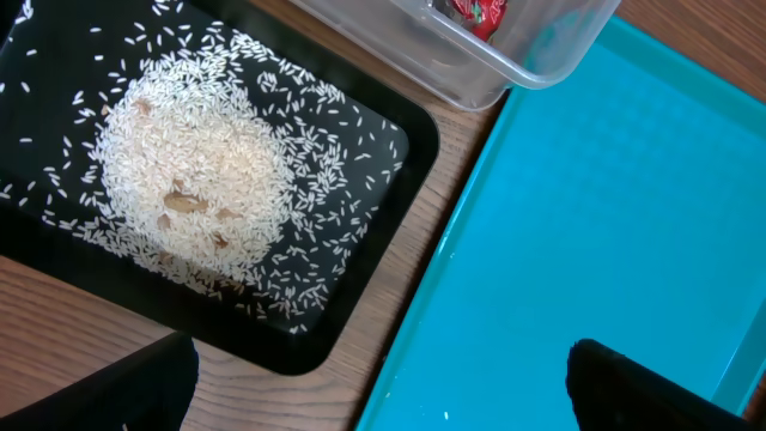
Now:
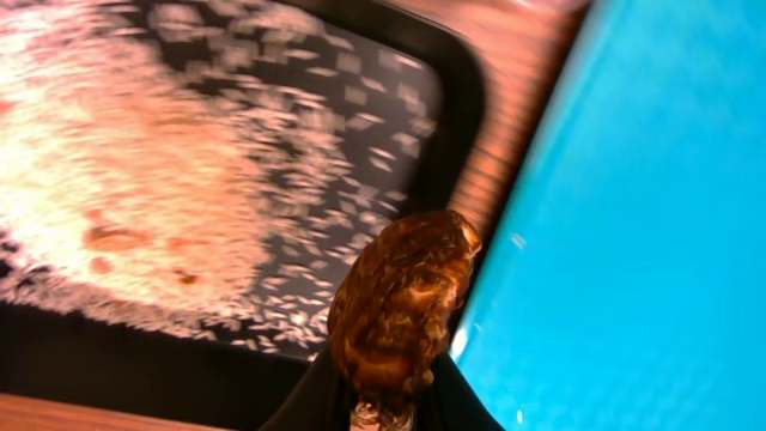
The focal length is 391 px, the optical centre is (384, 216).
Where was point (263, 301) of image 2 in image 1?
[269, 272]
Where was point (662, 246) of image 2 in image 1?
[548, 276]
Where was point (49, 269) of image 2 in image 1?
[125, 220]
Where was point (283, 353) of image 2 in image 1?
[269, 321]
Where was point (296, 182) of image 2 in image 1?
[314, 188]
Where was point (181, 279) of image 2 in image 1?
[217, 242]
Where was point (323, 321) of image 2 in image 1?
[308, 298]
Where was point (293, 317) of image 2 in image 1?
[287, 291]
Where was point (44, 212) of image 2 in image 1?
[143, 177]
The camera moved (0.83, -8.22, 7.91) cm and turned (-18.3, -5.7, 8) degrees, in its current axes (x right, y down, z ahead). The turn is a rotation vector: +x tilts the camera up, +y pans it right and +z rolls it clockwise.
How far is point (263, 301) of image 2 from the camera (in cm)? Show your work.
In image 1: (269, 272)
Lens distortion: small
Corrected for the turn = (269, 272) rotated by (18.3, 5.7, -8) degrees = (310, 159)
Parallax in y = 159 - 301 = -142 px
Pixels from centre = 159 - 216 = -57 px
Depth = (focal length * move down - pixels from centre * move ahead) / parallax = (391 * (-8.22) - (-57) * 7.91) / (-142) = (-3214.02 - (-450.87)) / (-142) = -2763.15 / (-142) = 19.5 cm
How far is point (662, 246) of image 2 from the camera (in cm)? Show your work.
In image 1: (548, 276)
Lens distortion: small
Corrected for the turn = (548, 276) rotated by (18.3, 5.7, -8) degrees = (597, 122)
Parallax in y = 122 - 246 = -124 px
Pixels from centre = 122 - 216 = -94 px
Depth = (focal length * move down - pixels from centre * move ahead) / parallax = (391 * (-8.22) - (-94) * 7.91) / (-124) = (-3214.02 - (-743.54)) / (-124) = -2470.48 / (-124) = 19.9 cm
